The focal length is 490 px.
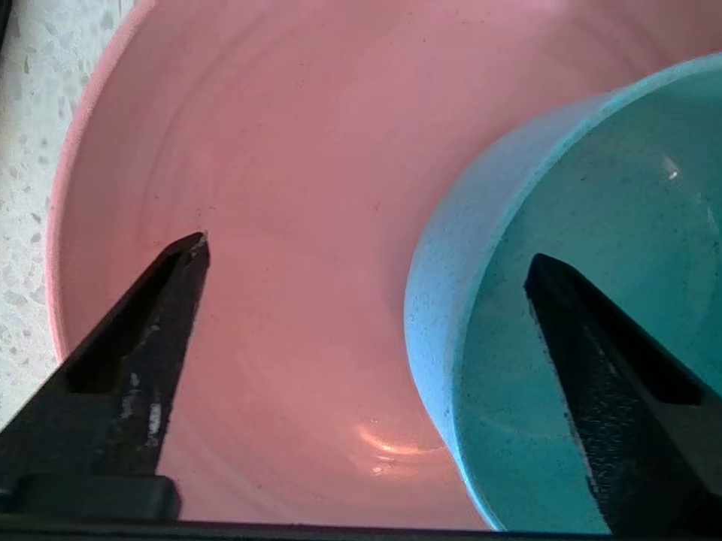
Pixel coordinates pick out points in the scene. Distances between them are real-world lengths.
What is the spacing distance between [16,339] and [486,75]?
14.8 centimetres

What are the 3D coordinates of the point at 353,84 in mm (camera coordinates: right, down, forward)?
(-2, -48, 127)

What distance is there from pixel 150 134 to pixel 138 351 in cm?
5.7

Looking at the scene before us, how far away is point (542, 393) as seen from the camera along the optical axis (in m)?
0.155

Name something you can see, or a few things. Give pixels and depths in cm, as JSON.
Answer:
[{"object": "plate", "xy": [292, 151], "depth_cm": 12.5}]

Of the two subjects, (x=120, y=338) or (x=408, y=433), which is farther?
(x=408, y=433)

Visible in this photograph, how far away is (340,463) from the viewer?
5.76 inches

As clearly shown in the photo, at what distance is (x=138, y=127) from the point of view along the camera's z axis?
0.107 m

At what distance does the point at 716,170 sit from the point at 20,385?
20.2cm

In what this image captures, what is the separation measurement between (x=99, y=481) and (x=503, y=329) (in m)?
0.120

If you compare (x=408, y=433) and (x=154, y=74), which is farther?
(x=408, y=433)

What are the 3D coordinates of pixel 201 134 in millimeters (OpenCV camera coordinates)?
(-38, -33, 116)

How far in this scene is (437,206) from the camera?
13.9 centimetres

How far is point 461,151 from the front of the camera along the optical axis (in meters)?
0.140

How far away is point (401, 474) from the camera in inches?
5.99

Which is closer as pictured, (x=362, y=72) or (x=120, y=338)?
(x=120, y=338)

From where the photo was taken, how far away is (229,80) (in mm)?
115

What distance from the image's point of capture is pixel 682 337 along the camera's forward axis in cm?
16.1
